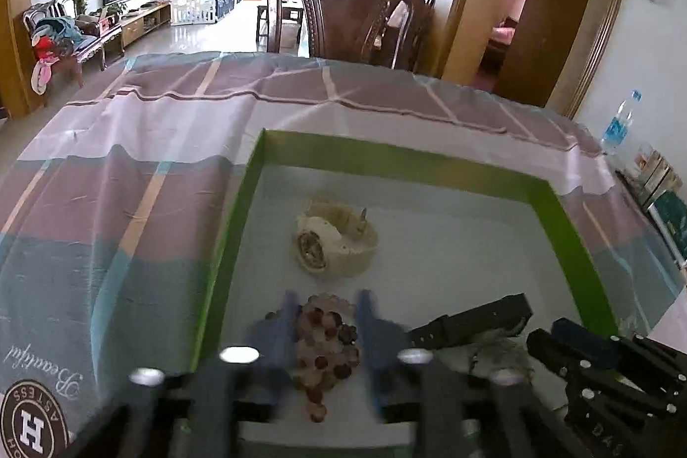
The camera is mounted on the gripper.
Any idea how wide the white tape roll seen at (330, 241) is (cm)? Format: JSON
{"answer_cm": 6}
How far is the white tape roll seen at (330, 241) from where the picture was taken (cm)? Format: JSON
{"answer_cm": 20}
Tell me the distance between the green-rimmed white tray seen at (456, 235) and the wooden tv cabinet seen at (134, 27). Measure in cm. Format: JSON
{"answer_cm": 407}
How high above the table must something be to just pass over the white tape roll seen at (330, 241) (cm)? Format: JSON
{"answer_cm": 4}
